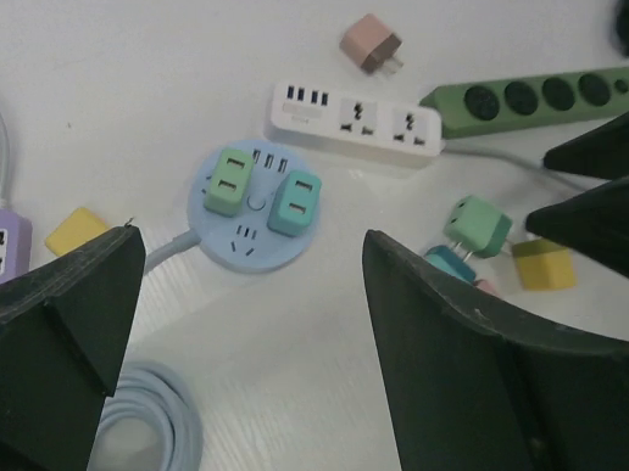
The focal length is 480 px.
Input: Which side of the teal plug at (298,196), right or left in the image, would need padding to protect it from a sideways knock against the green power strip?
Output: right
Input: If you counted objects on each side of the photo's vertical midline, which side's count, right or left, would include the green power strip?
Output: right
Input: Using screen coordinates where y increases downward, is the dy needed to move a cursor from the green power strip to the teal plug negative or positive?
Output: positive
